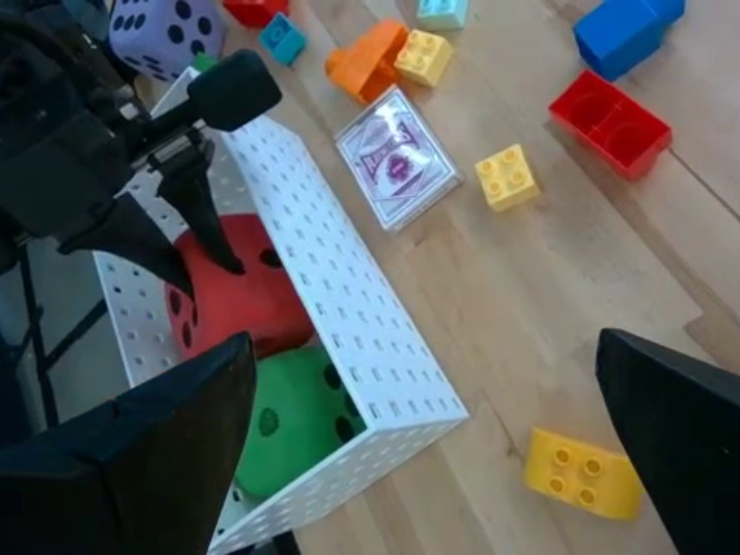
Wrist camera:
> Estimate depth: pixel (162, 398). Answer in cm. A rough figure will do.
8 cm or so.
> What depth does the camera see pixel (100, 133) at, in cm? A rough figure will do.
The depth is 19 cm.
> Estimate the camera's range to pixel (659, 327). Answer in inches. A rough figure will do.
11 in from the camera.
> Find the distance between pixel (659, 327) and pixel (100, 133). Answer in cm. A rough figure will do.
29 cm or so.
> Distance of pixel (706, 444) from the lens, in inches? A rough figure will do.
Maybe 3 in.
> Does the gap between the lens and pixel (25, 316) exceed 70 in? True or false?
true
